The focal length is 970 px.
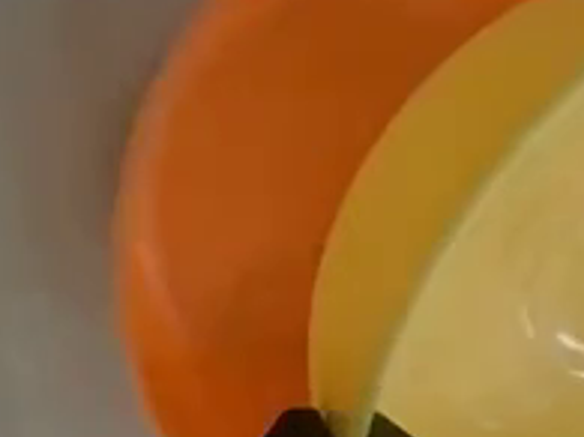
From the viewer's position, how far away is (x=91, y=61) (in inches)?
6.85

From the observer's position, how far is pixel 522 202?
0.427 feet

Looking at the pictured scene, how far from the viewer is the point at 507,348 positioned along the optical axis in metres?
0.14

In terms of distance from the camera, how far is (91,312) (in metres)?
0.18

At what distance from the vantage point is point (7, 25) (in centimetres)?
16.7

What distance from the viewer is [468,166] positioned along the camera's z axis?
0.10 m

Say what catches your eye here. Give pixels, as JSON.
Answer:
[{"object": "orange bowl", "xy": [265, 184]}]

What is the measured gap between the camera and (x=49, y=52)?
0.17 metres

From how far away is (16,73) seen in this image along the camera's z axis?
16.9cm
